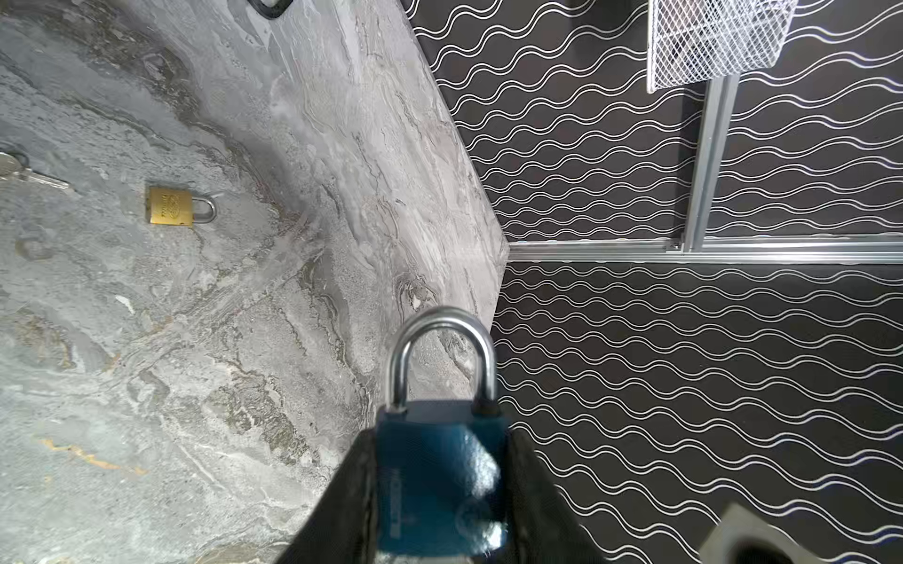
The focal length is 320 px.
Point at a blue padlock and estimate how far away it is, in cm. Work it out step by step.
Position in the image: (440, 439)
Opposite edges: (376, 431), (506, 431)
Size in pixels = 506 − 376 = 130 px
Physical size ≈ 3.5 cm
Distance = focal length × physical size / size in pixels = 320 × 3.5 / 130 = 8.6 cm
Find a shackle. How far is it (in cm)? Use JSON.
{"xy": [440, 318], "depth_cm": 9.1}
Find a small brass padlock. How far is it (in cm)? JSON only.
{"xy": [170, 210], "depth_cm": 22.6}
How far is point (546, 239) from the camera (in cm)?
82.8
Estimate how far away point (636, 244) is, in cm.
73.5
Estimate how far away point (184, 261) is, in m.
0.242
